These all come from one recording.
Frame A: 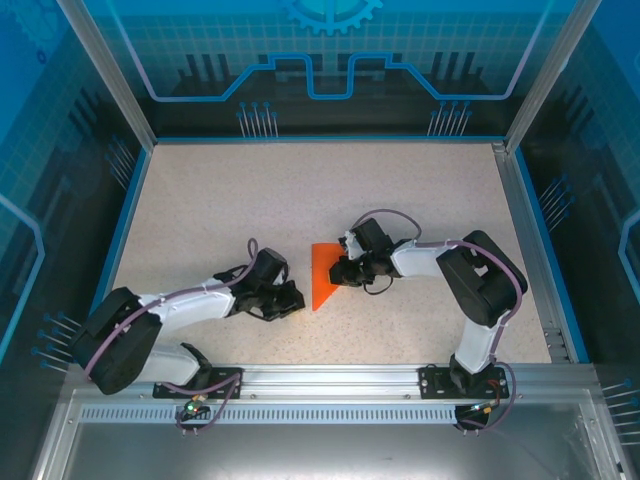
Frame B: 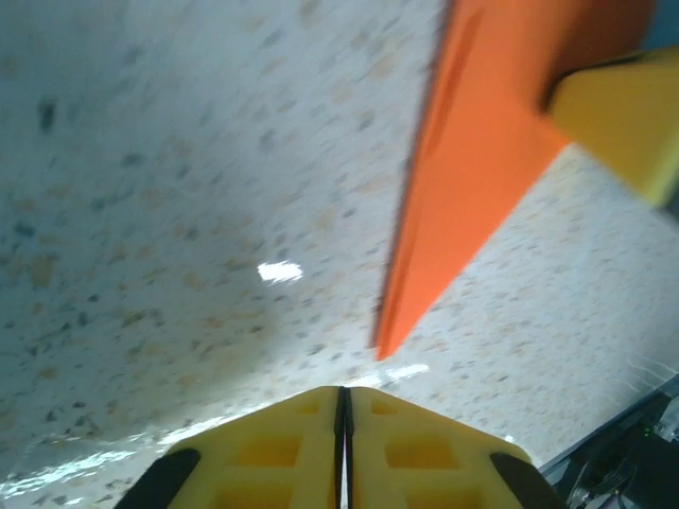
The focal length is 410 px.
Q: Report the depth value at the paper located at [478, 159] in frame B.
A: ~0.118m.
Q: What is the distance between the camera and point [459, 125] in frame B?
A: ~0.108m.
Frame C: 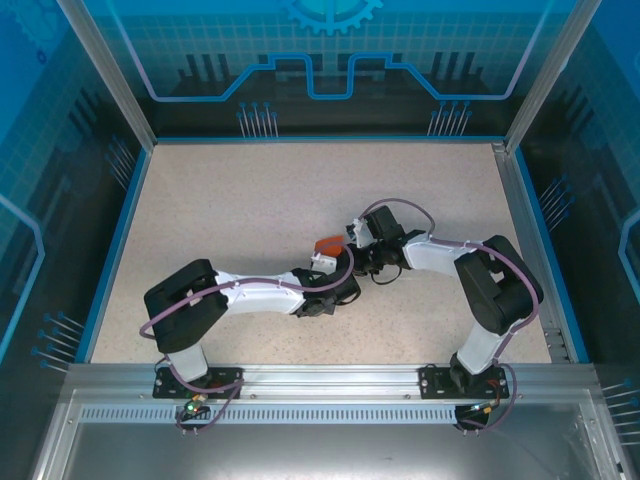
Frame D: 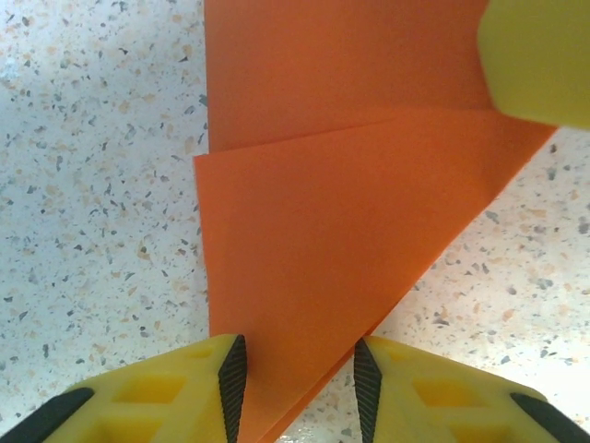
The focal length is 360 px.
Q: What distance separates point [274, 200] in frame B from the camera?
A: ~0.086m.
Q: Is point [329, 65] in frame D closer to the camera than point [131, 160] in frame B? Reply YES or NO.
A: NO.
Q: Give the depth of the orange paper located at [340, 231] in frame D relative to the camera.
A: ~0.110m.
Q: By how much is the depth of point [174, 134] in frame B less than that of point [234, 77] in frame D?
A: 0.045m.
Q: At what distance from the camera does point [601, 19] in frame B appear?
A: ~0.125m.
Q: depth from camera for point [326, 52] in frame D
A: ~0.112m.
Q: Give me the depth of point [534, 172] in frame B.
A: ~0.137m.
